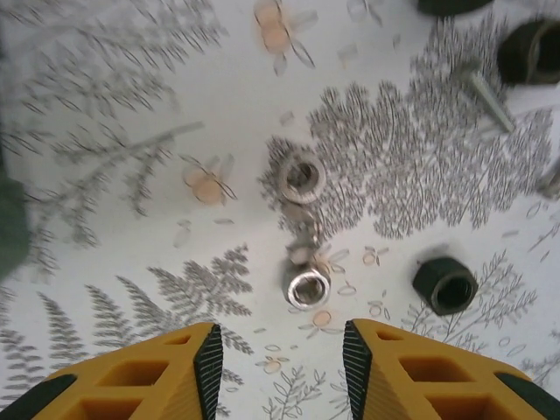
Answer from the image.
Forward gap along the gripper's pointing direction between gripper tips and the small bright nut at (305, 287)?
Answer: Approx. 5.0 centimetres.
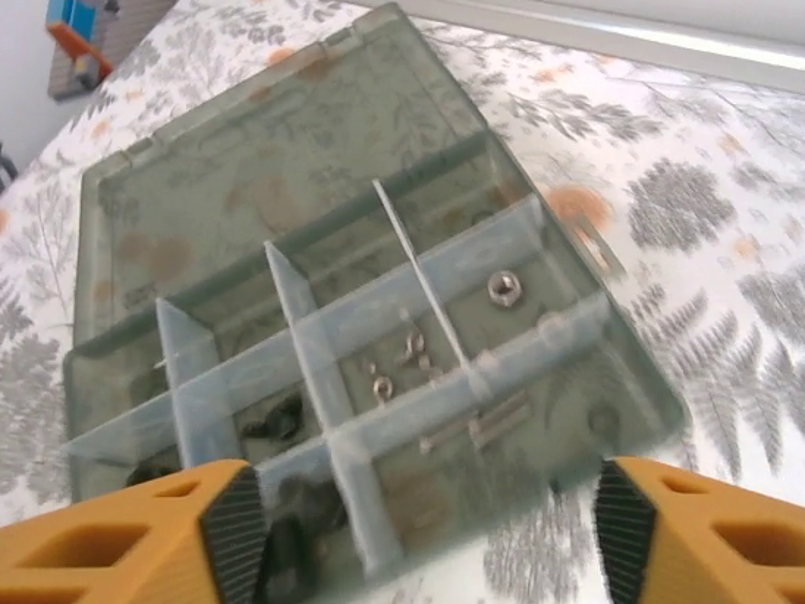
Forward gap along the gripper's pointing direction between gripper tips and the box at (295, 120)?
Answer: Approx. 40.0 centimetres.
